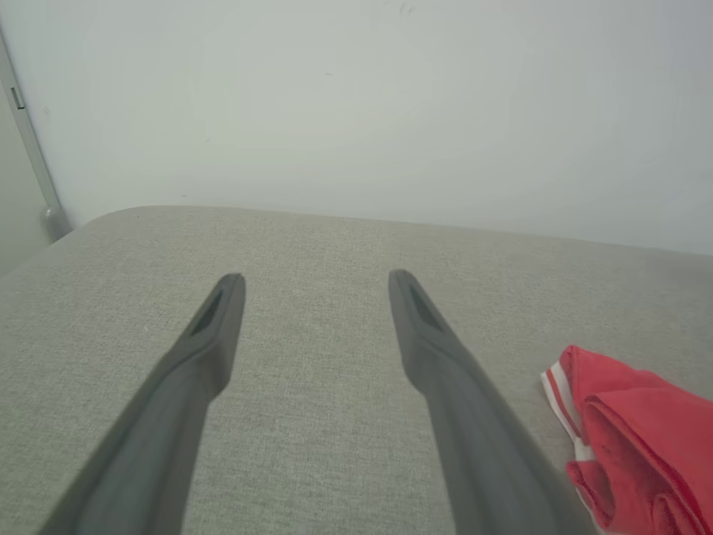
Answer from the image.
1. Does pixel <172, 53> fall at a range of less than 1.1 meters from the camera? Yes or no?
yes
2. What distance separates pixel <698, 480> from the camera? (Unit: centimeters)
17.6 centimeters, roughly.
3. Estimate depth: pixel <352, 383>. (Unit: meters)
Roughly 0.256 meters.
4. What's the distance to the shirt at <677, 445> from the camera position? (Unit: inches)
Roughly 7.6 inches.
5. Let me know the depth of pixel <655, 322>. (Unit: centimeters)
It's roughly 34.0 centimeters from the lens.
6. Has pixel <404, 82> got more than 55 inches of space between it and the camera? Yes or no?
no
